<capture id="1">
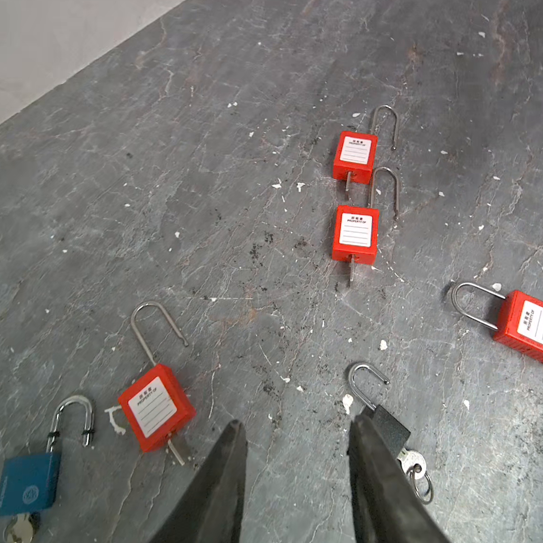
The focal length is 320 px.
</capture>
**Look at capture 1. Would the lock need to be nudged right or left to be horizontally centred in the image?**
left

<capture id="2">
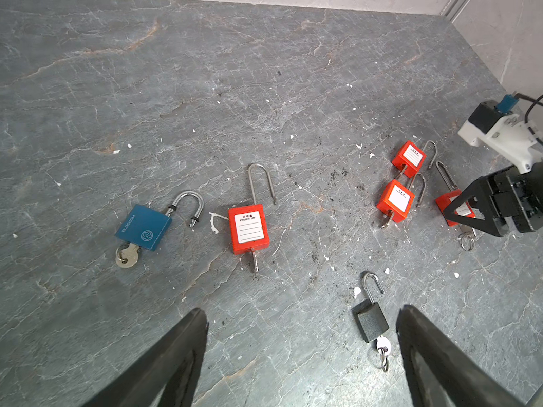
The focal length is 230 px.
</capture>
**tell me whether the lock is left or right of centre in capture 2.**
right

